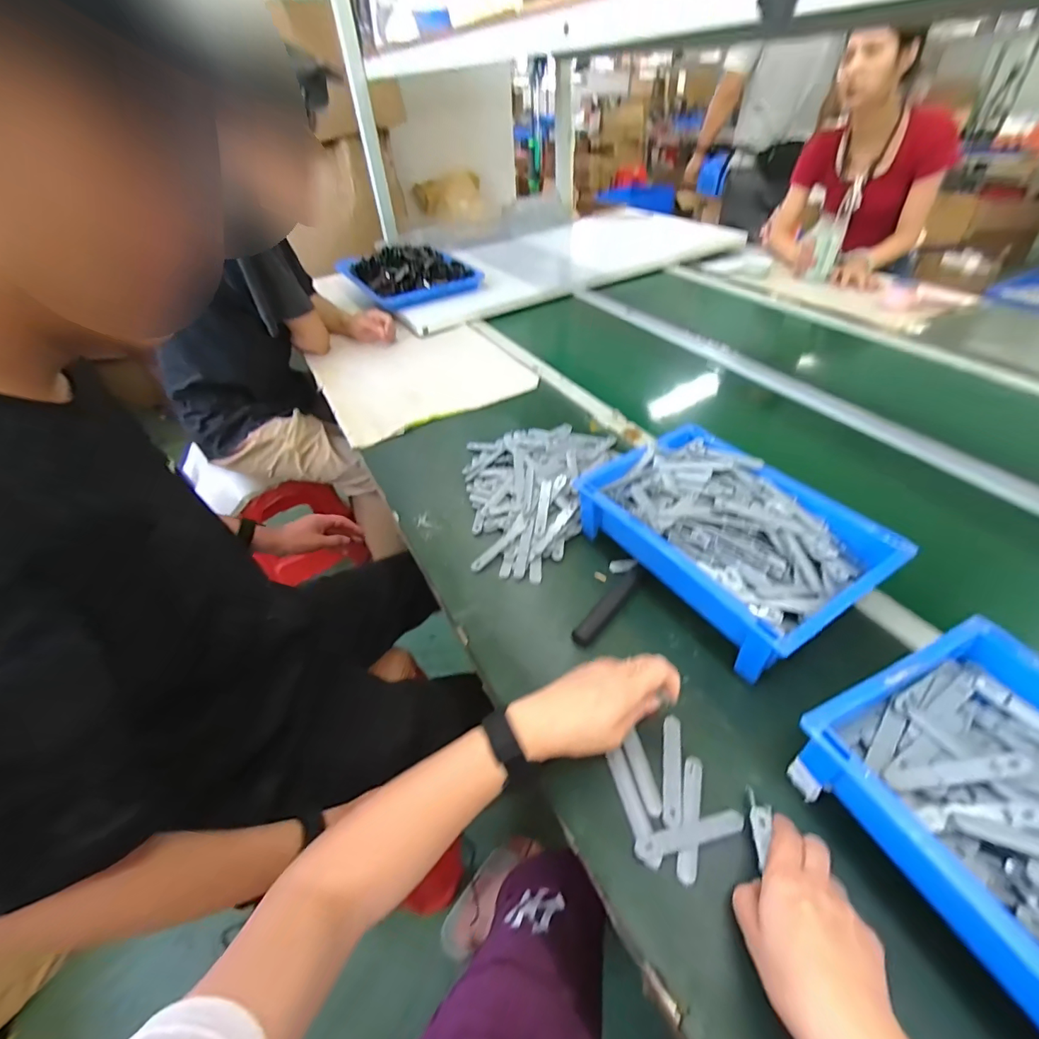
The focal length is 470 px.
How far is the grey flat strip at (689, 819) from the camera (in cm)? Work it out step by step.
Edges: (695, 756), (685, 885)
True size ≈ 11.0 cm
Size in the image = √((695 - 685)² + (885 - 756)²) = 129 px
Depth = focal length · true size / size in the image = 470 · 11.0 / 129 = 40.1 cm
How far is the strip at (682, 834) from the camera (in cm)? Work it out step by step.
Edges: (635, 856), (742, 814)
True size ≈ 9.3 cm
Size in the image = √((742 - 635)² + (856 - 814)²) = 115 px
Depth = focal length · true size / size in the image = 470 · 9.3 / 115 = 38.0 cm
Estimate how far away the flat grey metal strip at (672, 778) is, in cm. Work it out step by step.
Edges: (672, 714), (672, 827)
True size ≈ 10.2 cm
Size in the image = 827 - 714 = 113 px
Depth = focal length · true size / size in the image = 470 · 10.2 / 113 = 42.4 cm
